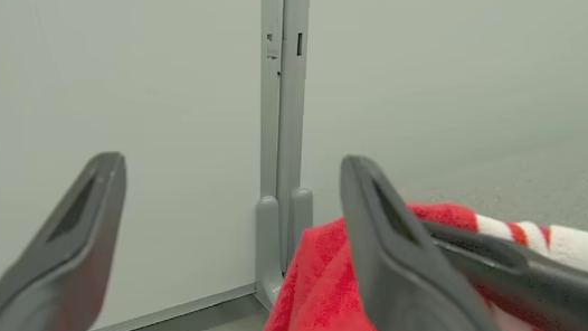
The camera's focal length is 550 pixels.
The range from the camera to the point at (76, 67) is 66.4 cm.
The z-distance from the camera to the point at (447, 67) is 102.7 cm.
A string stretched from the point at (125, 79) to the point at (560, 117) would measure 97.3 cm.
